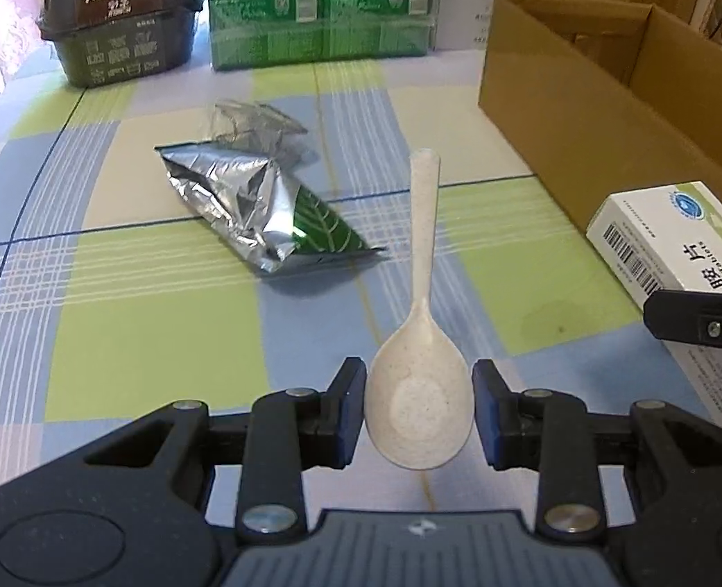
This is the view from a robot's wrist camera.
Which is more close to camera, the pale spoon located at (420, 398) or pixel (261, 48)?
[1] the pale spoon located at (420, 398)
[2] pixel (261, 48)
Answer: [1]
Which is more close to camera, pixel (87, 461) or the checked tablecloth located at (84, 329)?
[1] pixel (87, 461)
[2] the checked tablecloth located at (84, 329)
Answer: [1]
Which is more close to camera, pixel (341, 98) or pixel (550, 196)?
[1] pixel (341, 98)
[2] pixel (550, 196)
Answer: [2]
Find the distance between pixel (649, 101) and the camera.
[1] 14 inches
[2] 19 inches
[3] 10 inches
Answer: [2]
